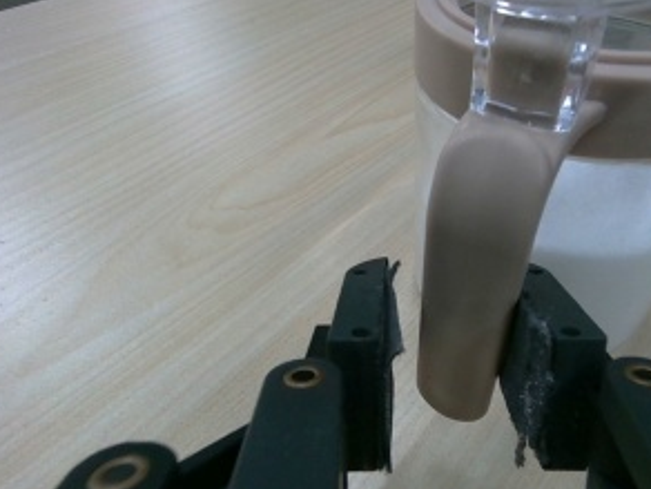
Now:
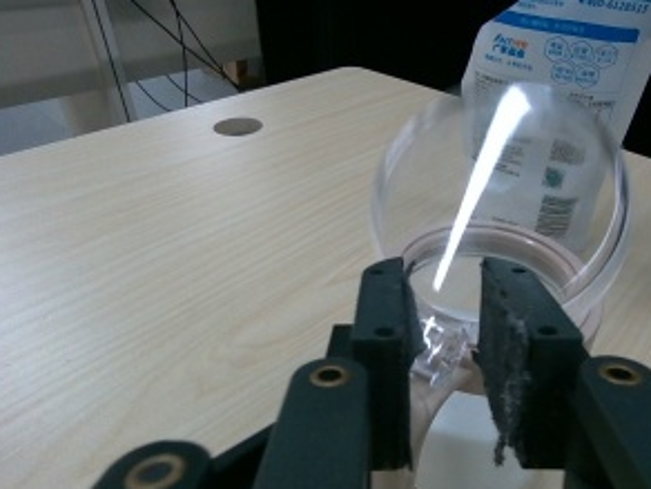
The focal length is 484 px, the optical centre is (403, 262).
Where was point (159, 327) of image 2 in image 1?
[118, 195]
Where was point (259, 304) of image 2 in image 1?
[246, 161]
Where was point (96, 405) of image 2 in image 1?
[42, 289]
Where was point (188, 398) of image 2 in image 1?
[162, 271]
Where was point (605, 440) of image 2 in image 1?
on the gripper
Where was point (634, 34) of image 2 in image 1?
out of view
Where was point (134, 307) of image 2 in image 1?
[85, 177]
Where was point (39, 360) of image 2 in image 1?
out of view
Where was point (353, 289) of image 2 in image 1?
[363, 135]
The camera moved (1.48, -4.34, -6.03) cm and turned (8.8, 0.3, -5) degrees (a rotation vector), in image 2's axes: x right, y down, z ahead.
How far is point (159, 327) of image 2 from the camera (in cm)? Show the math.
In image 1: (118, 195)
Lens distortion: small
Corrected for the turn = (118, 195) rotated by (-8.8, -0.3, 5) degrees = (122, 245)
Parallax in y = 245 - 327 = -82 px
Pixels from centre = 245 - 262 = -17 px
Depth = (focal length · move down - pixels from centre · move ahead) / parallax = (484 · (-4.34) - (-17) · (-6.03)) / (-82) = (-2100.56 - 102.51) / (-82) = -2203.07 / (-82) = 26.9 cm
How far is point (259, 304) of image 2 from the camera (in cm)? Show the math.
In image 1: (246, 161)
Lens distortion: small
Corrected for the turn = (246, 161) rotated by (-8.8, -0.3, 5) degrees = (253, 224)
Parallax in y = 224 - 304 = -80 px
Pixels from centre = 224 - 262 = -38 px
Depth = (focal length · move down - pixels from centre · move ahead) / parallax = (484 · (-4.34) - (-38) · (-6.03)) / (-80) = (-2100.56 - 229.14) / (-80) = -2329.7 / (-80) = 29.1 cm
